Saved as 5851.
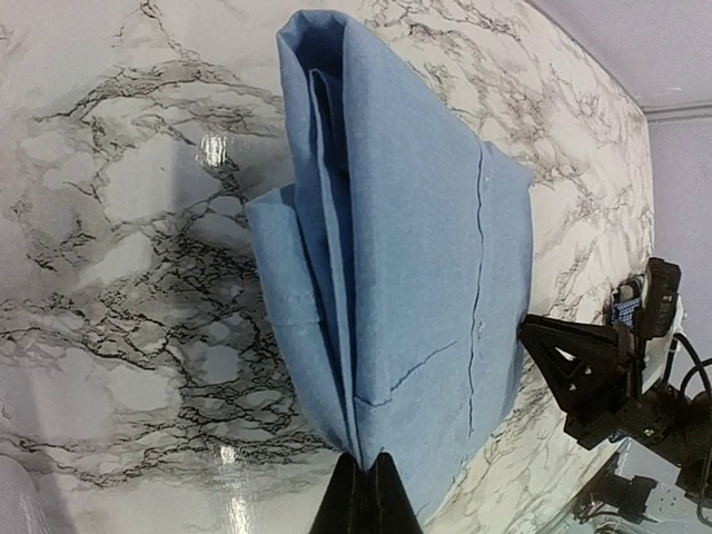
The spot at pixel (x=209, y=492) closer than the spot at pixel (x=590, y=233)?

yes

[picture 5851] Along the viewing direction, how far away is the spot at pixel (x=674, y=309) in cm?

About 19.4 cm.

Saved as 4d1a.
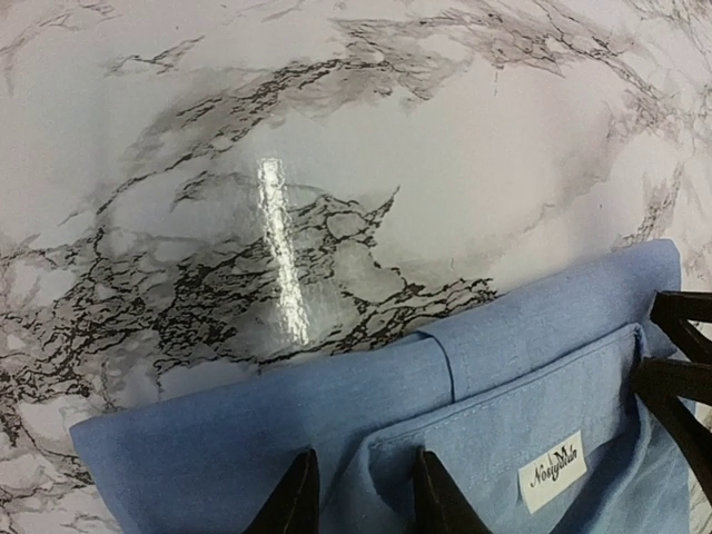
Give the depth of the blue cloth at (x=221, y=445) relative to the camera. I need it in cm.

Roughly 8.4 cm.

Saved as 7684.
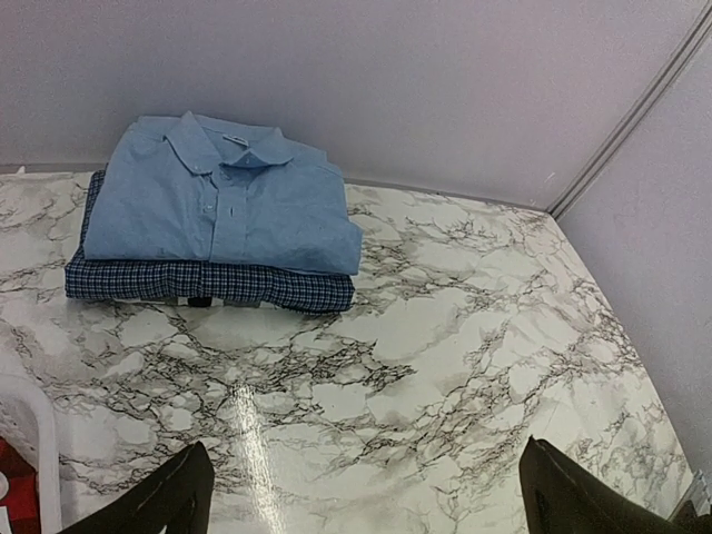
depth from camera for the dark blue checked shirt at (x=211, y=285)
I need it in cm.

It's about 32.2 cm away.

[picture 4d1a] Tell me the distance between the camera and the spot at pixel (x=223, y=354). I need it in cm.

Somewhere near 10.9 cm.

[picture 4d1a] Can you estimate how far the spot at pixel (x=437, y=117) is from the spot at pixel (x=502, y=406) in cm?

Roughly 10.4 cm.

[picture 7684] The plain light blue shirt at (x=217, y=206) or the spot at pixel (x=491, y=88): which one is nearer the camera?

The plain light blue shirt at (x=217, y=206) is closer.

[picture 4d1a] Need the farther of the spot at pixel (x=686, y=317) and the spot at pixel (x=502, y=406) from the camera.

The spot at pixel (x=686, y=317), by depth.

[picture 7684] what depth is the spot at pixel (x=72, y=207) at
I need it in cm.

It's roughly 36.5 cm from the lens.

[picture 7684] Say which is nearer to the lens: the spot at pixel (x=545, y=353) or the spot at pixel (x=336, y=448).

The spot at pixel (x=336, y=448) is closest.

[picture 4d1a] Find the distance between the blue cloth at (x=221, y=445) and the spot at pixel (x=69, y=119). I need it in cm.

About 11.6 cm.

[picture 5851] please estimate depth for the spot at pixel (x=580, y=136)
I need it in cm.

Somewhere near 38.5 cm.

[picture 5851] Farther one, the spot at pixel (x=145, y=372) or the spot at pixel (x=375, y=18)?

My answer is the spot at pixel (x=375, y=18).

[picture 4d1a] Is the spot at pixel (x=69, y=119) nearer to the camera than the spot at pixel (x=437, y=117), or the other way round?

The spot at pixel (x=69, y=119) is closest.

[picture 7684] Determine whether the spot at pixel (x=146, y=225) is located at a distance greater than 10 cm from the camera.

yes

